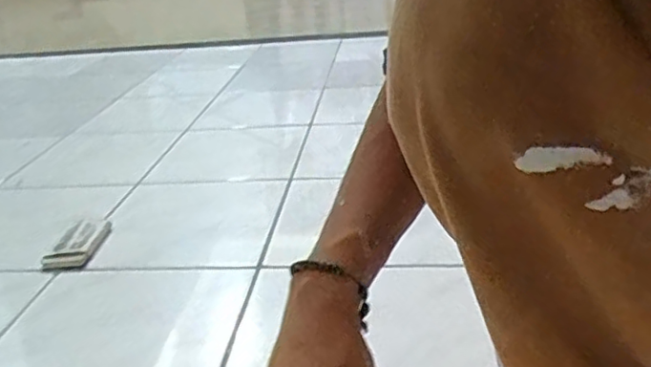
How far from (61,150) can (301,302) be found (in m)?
1.173

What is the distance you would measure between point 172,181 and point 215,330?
0.508m

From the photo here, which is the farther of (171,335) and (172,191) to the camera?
(172,191)

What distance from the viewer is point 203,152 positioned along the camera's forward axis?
131.8 centimetres

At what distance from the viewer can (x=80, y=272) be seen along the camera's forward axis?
0.883 metres

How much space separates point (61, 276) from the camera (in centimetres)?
87.6

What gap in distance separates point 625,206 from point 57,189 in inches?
46.13

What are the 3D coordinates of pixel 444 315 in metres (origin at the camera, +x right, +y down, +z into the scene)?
(0.141, 0.157, 0.719)

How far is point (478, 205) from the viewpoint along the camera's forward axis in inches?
8.89

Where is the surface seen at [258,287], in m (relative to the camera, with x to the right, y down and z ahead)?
(-0.091, 0.140, 0.819)

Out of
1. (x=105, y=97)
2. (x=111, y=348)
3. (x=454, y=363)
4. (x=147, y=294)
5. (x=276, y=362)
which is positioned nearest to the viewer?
(x=276, y=362)

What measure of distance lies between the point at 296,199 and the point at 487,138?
0.839m

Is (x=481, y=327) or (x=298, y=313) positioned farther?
(x=481, y=327)

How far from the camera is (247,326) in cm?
75.4

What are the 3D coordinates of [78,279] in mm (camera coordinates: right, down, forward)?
(-354, 137, 869)

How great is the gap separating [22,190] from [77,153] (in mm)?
176

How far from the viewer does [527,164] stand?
212 millimetres

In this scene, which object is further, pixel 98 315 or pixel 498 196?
pixel 98 315

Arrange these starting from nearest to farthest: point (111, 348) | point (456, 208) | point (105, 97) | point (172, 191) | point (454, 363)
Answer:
point (456, 208)
point (454, 363)
point (111, 348)
point (172, 191)
point (105, 97)

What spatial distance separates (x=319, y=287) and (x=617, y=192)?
22.5 centimetres

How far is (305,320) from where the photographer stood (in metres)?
0.388

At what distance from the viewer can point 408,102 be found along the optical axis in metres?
0.234

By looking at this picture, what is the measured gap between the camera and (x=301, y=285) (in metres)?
0.403
